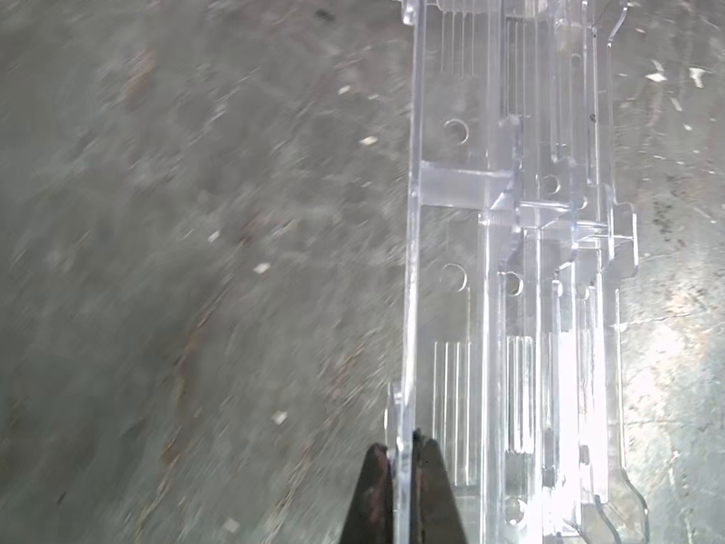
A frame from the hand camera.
- What distance is pixel (x=11, y=287) from the camera at?
- About 192 millimeters
- Range to pixel (x=309, y=198)?
- About 200 millimeters
- Any idea how far pixel (x=48, y=381) is from pixel (x=125, y=129)?
- About 102 millimeters
- What is the depth separation between pixel (x=52, y=384) and pixel (x=627, y=3), the farther of the two?
- About 29 millimeters
- Find the distance between pixel (x=125, y=129) and the camera.
- About 202 millimeters
- How far away from the viewer does pixel (x=608, y=282) sit?
- About 199 millimeters
- How far do you reckon pixel (x=627, y=3) is from pixel (x=11, y=287)?
- About 323 millimeters
